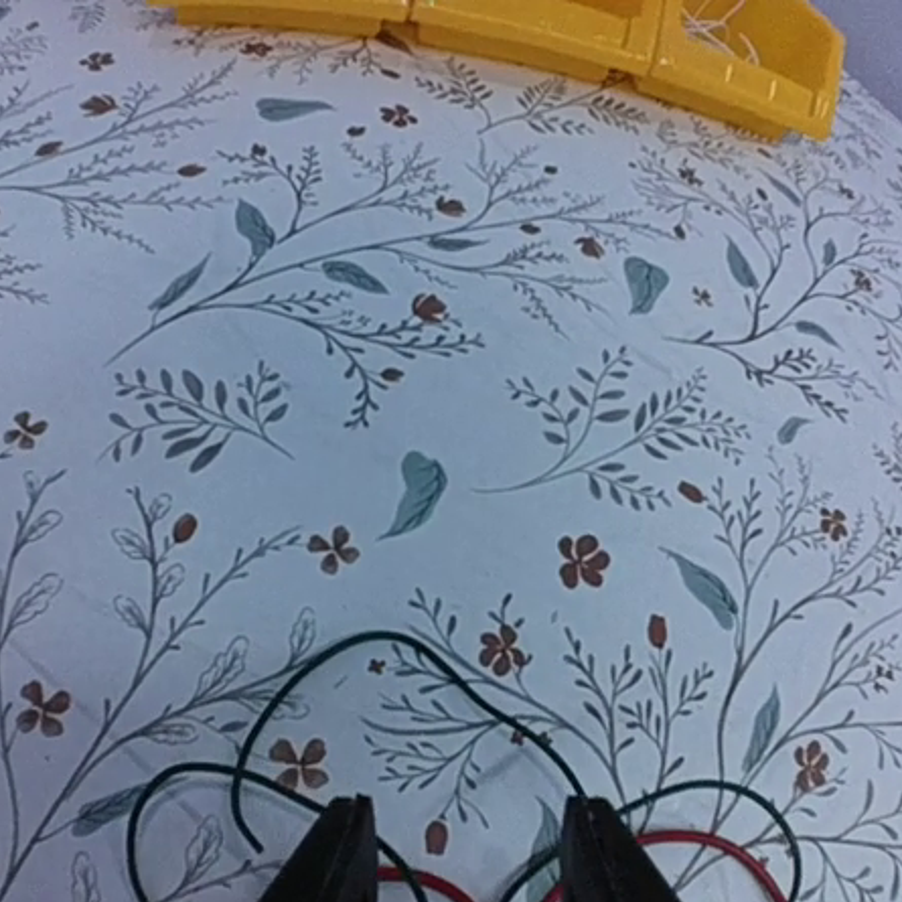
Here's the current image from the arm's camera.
[INFO] range to the yellow three-compartment bin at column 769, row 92 from gripper tips (inches): 14.7
